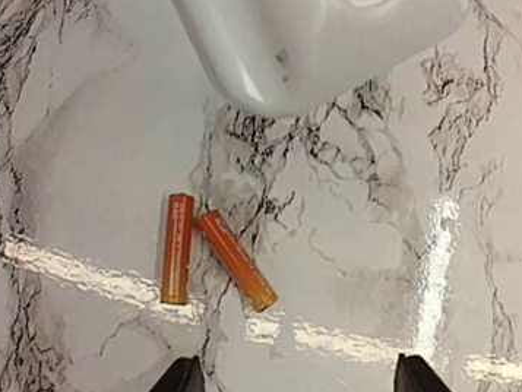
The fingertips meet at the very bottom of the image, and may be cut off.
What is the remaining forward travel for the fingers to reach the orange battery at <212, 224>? 3.5 inches.
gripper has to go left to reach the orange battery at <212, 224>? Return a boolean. True
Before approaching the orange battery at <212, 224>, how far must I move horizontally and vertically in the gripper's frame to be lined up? Left 1.3 inches and down 0.9 inches.
